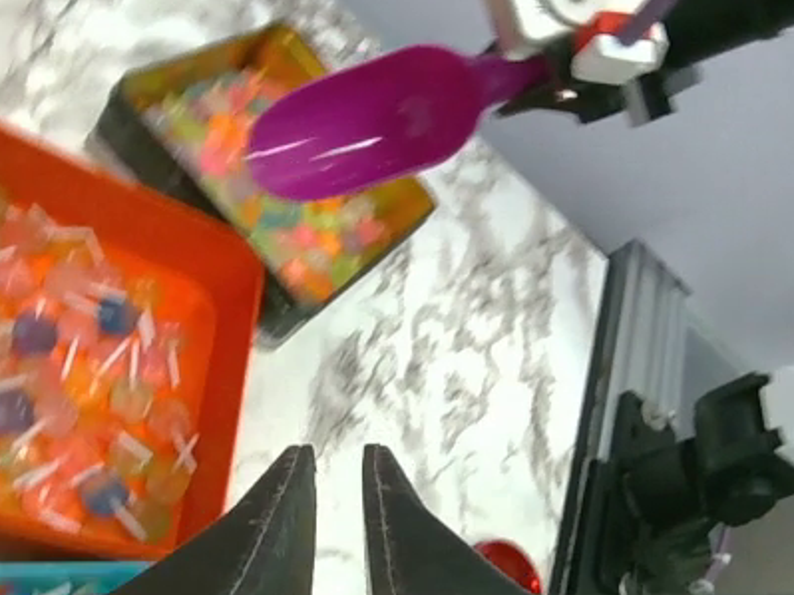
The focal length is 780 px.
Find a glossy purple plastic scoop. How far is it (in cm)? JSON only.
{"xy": [397, 114], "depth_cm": 38.6}
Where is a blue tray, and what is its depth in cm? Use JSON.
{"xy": [48, 592], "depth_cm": 33.6}
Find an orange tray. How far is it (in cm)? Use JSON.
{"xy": [201, 263], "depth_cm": 44.3}
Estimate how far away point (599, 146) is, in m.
0.755
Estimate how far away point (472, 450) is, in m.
0.551
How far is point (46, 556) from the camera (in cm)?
32.6
